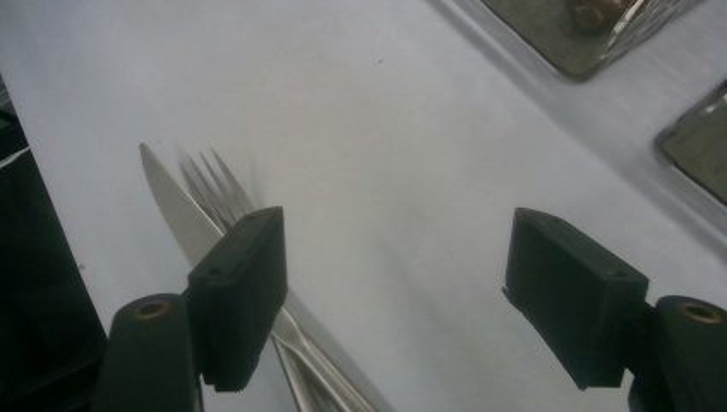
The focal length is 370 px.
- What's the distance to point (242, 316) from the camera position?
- Approximately 70 mm
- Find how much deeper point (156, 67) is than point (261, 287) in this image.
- Approximately 145 mm
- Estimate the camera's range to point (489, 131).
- Approximately 193 mm
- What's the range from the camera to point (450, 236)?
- Approximately 177 mm
